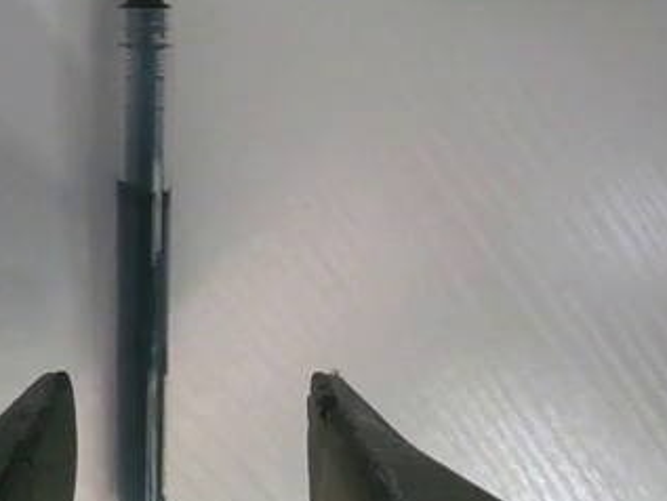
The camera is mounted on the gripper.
For this image, determine the depth of the point at [192, 445]. I need it in cm.
Answer:
18.1
Please report how much more distance separates the camera from the point at [169, 78] than from the point at [348, 436]. I need it in cm.
Answer:
4.9
From the camera's point of view, which is nearer: the point at [472, 188] or the point at [38, 91]?
Answer:
point at [38, 91]
What's the length of the vector from the point at [38, 91] to the point at [169, 78] (cm)?
Answer:
2.4
